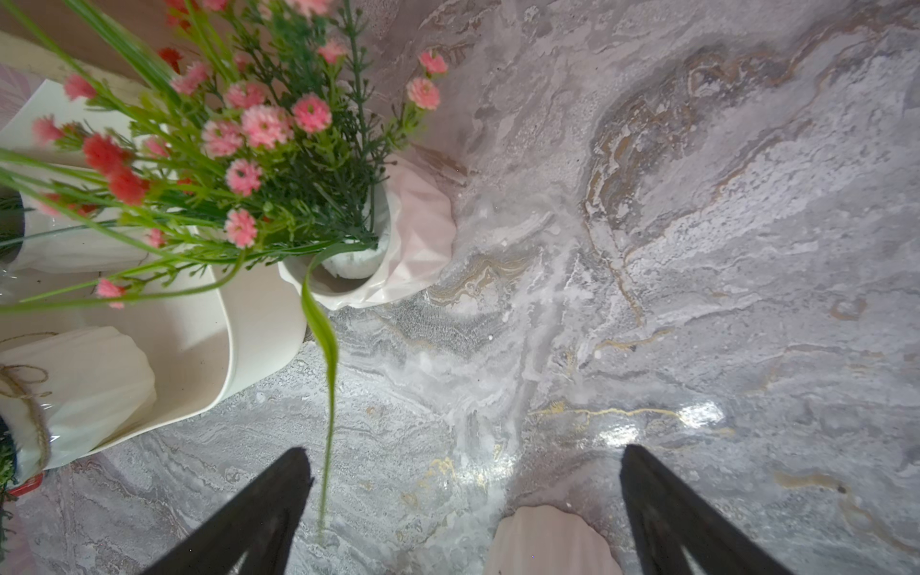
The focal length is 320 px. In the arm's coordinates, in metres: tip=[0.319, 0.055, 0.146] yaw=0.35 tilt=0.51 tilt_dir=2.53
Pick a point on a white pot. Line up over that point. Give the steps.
White pot: at (423, 230)
Where the gripper would land: (522, 350)
Gap right in the image ≈ -0.049 m
Gap up in the image ≈ 0.073 m
Image right, in the arm's axes = (cos(yaw), sin(yaw)) = (cos(0.35), sin(0.35)) = (0.939, 0.343)
Image up, in the arm's axes = (-sin(yaw), cos(yaw)) = (-0.343, 0.939)
Move = gap right * image right + gap up * image up = -0.049 * (0.939, 0.343) + 0.073 * (-0.343, 0.939) = (-0.071, 0.052) m
New position = tip + move = (0.319, 0.055) + (-0.071, 0.052) = (0.248, 0.107) m
Distance to move = sqrt((-0.071)^2 + 0.052^2) = 0.088 m
Lined up before moving (within 0.02 m)? 0.088 >= 0.02, so no
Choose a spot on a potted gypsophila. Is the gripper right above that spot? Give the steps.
Potted gypsophila: at (247, 172)
Where the gripper would land: (522, 350)
Gap right in the image ≈ -0.059 m
Gap up in the image ≈ 0.080 m
Image right, in the arm's axes = (cos(yaw), sin(yaw)) = (cos(0.35), sin(0.35)) = (0.939, 0.343)
Image up, in the arm's axes = (-sin(yaw), cos(yaw)) = (-0.343, 0.939)
Move = gap right * image right + gap up * image up = -0.059 * (0.939, 0.343) + 0.080 * (-0.343, 0.939) = (-0.083, 0.055) m
New position = tip + move = (0.319, 0.055) + (-0.083, 0.055) = (0.236, 0.110) m
Distance to move = sqrt((-0.083)^2 + 0.055^2) = 0.100 m
Lined up (within 0.02 m)? 0.100 >= 0.02, so no
